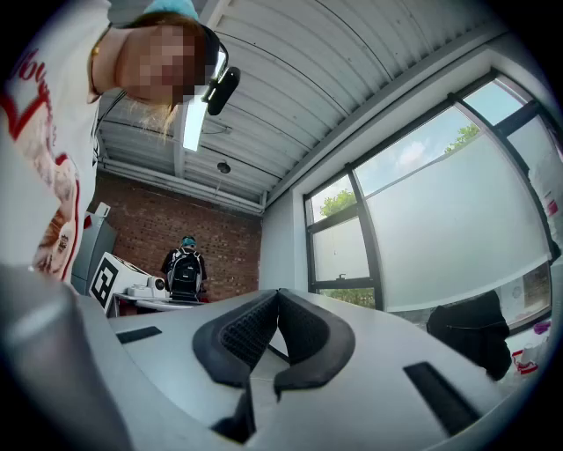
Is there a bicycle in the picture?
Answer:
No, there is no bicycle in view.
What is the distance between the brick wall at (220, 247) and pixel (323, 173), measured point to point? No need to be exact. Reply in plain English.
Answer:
Best guess: 223 centimeters.
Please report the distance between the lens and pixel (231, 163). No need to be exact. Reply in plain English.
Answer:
Close to 215 centimeters.
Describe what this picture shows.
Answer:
A black gripper is held over a white surface in a room with tall windows and a brick wall, with one person leaning in close and another farther back.
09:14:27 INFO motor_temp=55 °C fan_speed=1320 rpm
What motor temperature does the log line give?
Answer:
55 °C
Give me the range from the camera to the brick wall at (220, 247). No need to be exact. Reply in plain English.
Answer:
About 238 centimeters.
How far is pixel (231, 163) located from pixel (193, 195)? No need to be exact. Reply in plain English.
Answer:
My estimate is 98 centimeters.
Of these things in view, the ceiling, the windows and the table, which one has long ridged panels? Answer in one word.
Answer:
Ceiling
